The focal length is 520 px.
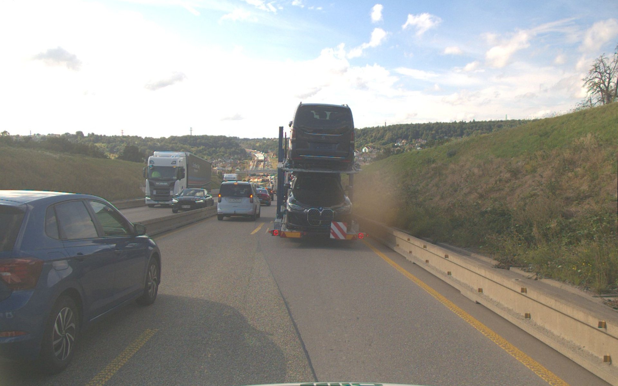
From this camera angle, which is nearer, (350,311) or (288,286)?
(350,311)

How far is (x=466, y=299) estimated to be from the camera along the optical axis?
7587 mm

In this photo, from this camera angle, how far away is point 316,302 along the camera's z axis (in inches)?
287

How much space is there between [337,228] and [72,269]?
9529 mm

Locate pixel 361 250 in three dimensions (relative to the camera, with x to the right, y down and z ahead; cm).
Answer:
(125, 152, 1370)

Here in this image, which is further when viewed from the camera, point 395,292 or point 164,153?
point 164,153

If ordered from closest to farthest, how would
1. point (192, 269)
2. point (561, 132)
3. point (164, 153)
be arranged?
1. point (192, 269)
2. point (561, 132)
3. point (164, 153)

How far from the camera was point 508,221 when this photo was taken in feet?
44.0

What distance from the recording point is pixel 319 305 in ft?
23.3

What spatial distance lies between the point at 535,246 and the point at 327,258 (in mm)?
4727

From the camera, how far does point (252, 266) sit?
10560 mm

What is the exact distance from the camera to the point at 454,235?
590 inches

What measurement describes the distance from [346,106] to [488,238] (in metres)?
4.94

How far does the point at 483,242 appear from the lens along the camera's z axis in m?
13.9

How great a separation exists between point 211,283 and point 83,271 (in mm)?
4170

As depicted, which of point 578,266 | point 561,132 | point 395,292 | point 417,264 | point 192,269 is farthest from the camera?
point 561,132

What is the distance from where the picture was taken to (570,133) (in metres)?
27.1

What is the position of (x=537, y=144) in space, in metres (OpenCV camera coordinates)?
(12.54, -2.41, 29.20)

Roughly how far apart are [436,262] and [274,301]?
397cm

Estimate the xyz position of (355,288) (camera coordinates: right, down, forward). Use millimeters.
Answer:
(672, 1499, 8332)

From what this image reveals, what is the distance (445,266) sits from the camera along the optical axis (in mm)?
9252

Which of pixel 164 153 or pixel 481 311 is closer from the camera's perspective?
pixel 481 311

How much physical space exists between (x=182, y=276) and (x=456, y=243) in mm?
8364
